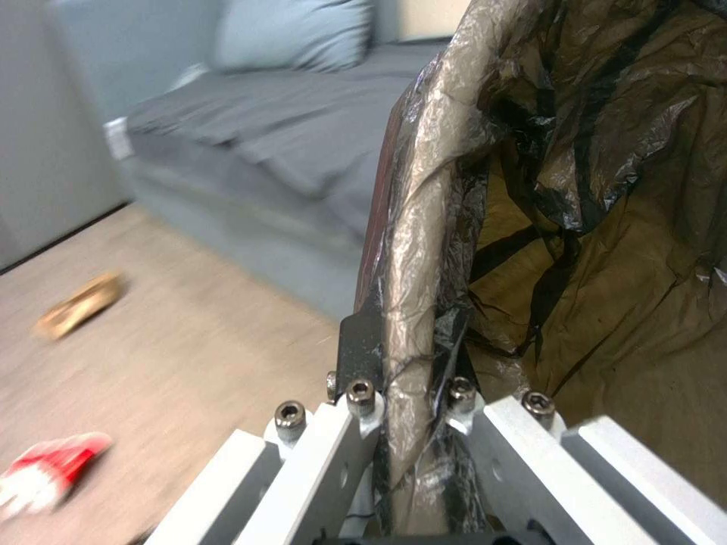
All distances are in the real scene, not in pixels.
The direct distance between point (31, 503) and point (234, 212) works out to 49.7 centimeters.
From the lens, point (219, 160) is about 73.0 centimeters away.
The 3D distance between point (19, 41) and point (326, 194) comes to 109.3 centimeters.
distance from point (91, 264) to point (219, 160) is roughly 58.0 centimeters
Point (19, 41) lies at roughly 103.6 centimeters from the camera.
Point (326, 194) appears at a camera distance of 57.1 centimeters.
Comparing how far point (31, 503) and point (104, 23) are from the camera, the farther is point (104, 23).
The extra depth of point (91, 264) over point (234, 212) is 20.3 centimeters.
